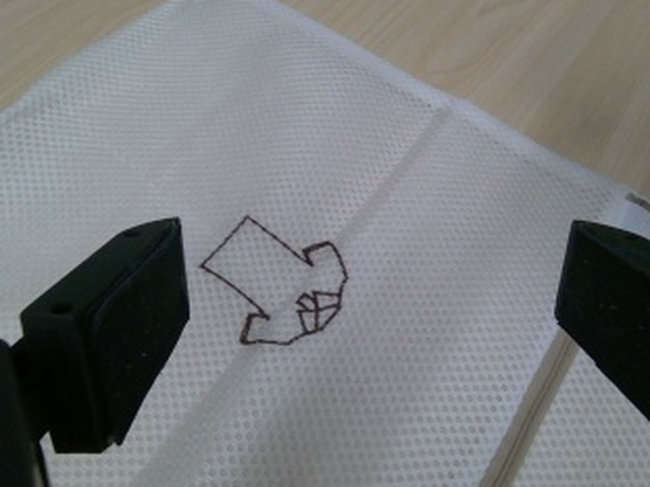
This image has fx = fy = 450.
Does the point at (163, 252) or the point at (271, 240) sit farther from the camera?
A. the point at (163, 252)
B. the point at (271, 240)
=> B
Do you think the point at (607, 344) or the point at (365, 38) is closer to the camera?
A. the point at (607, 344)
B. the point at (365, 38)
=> A
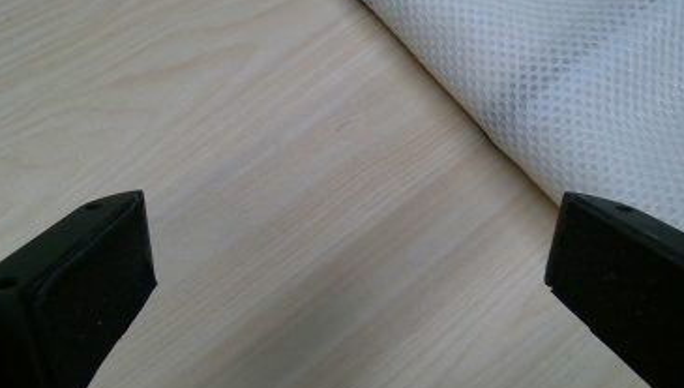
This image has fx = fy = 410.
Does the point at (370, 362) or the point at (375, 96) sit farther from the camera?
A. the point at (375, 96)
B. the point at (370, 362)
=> A
